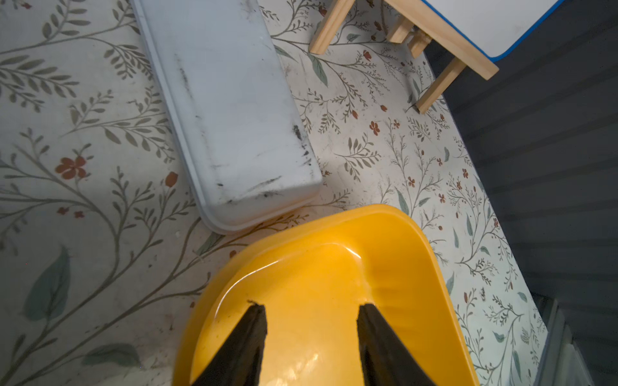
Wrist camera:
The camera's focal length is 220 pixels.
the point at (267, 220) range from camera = 17 centimeters.
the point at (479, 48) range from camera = 25 centimeters.
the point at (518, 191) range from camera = 41 centimeters.
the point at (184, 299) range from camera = 13 centimeters.
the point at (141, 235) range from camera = 13 centimeters.
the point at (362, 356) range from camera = 9 centimeters.
